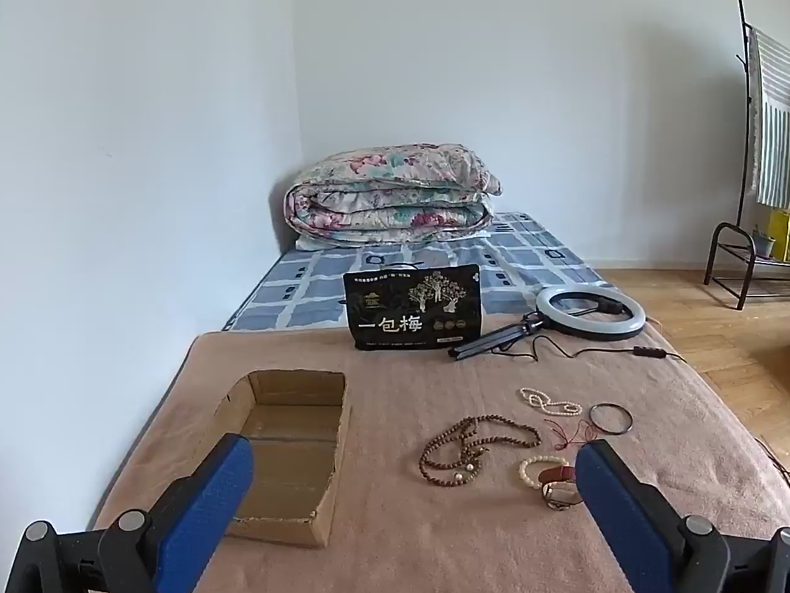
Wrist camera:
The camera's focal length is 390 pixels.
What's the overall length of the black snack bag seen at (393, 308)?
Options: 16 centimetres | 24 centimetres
24 centimetres
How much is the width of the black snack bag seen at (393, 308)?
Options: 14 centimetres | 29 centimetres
14 centimetres
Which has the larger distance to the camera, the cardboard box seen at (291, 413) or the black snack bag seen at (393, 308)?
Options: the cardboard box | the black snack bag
the black snack bag
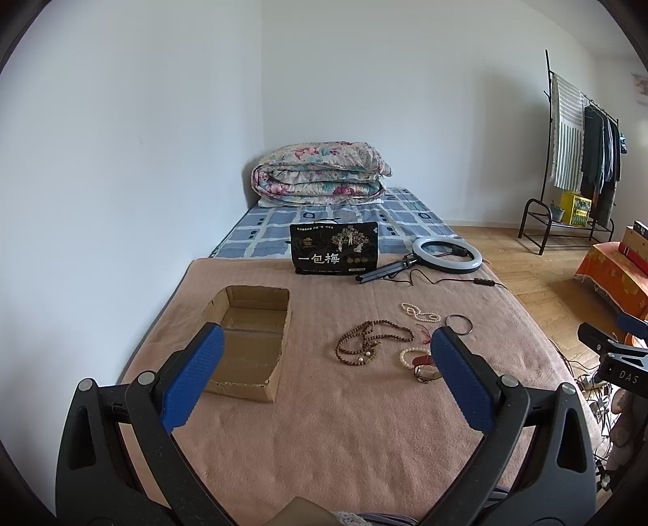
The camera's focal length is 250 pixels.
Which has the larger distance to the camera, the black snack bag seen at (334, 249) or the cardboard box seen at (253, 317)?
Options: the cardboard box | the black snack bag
the black snack bag
